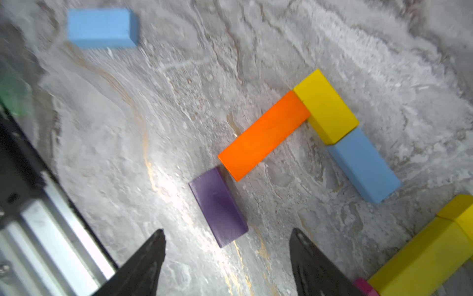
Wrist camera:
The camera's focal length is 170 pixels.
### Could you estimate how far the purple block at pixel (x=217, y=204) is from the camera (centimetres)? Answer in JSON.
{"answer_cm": 14.7}

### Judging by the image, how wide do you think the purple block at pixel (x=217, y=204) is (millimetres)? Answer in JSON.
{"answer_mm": 29}

